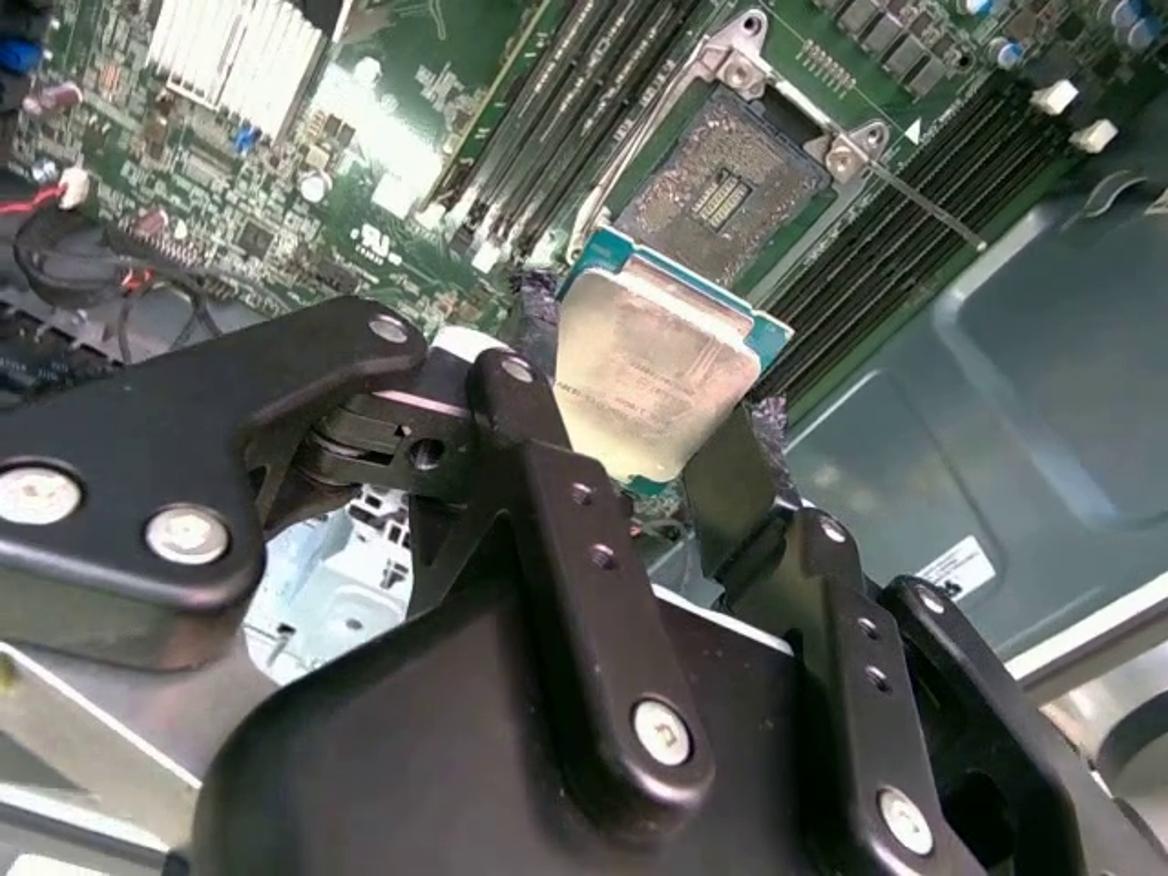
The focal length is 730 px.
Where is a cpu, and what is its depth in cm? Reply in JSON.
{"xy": [656, 375], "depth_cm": 14.7}
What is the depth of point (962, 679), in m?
0.099
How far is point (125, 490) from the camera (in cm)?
6.2
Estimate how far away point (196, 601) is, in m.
0.058
